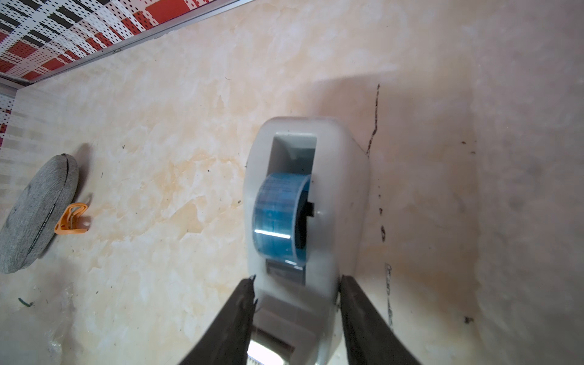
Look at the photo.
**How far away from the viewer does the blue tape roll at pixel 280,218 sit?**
8.2 cm

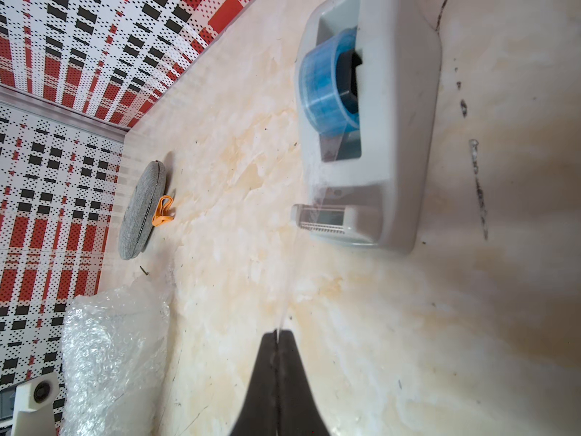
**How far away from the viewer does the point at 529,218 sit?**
10.1 cm

